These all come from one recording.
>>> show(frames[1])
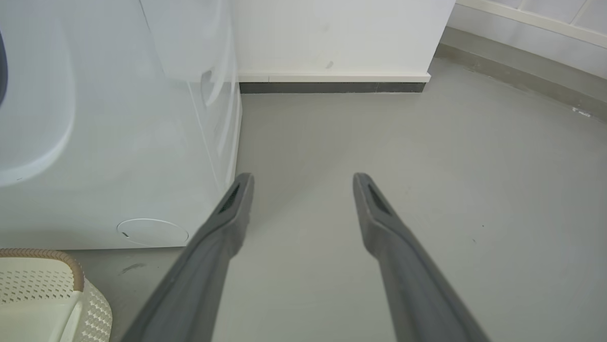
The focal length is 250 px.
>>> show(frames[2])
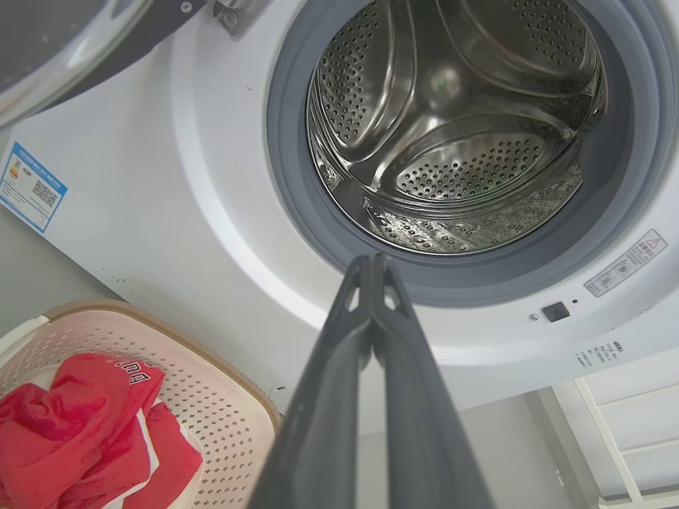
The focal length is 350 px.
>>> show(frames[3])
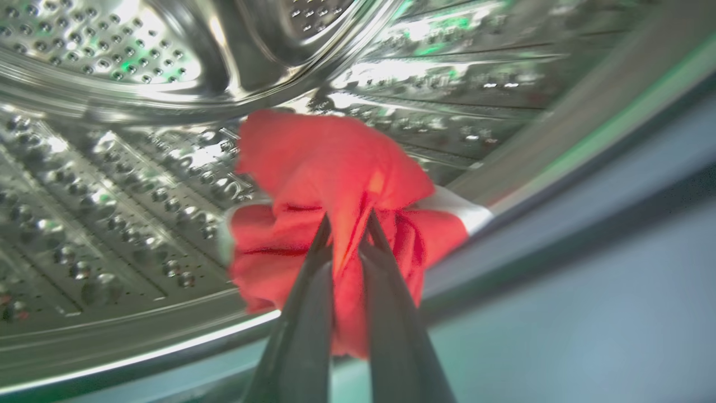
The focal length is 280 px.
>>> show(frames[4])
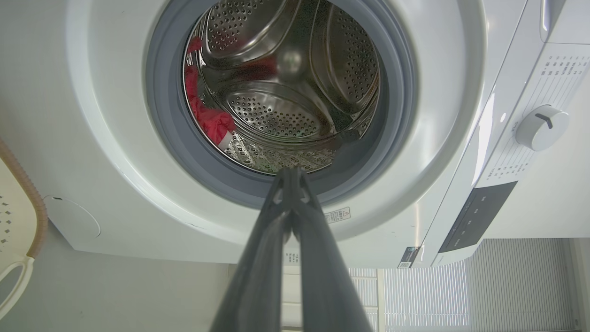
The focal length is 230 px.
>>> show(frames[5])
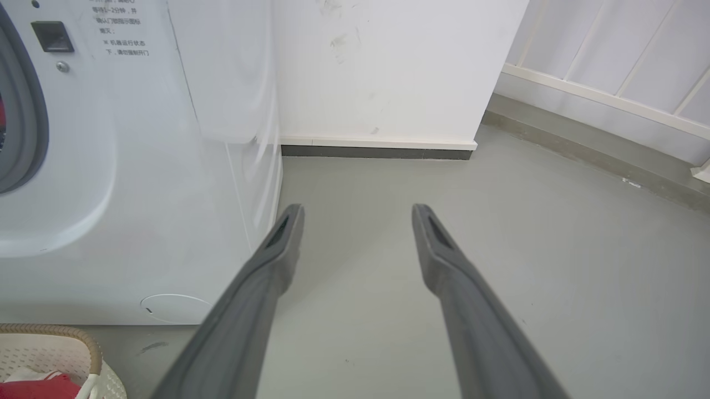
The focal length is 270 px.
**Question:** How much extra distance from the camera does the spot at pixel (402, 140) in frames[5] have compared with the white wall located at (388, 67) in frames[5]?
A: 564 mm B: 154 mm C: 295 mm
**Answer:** B

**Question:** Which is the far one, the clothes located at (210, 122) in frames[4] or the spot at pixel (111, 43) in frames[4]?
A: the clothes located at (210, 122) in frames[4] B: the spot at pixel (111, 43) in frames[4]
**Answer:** A

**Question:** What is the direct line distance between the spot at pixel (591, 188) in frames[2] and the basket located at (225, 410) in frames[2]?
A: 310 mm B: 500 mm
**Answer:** B

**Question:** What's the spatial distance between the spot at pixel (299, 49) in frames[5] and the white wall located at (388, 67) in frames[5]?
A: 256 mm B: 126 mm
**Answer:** A

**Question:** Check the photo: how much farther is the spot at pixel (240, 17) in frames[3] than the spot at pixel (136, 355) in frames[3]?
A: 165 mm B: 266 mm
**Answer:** A

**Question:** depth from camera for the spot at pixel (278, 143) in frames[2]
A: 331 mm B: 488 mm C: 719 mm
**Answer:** A

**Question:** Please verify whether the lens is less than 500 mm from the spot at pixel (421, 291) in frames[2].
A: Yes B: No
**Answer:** A

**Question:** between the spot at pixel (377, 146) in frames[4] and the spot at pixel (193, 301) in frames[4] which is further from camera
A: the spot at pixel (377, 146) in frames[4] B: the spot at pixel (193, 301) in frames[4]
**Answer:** B

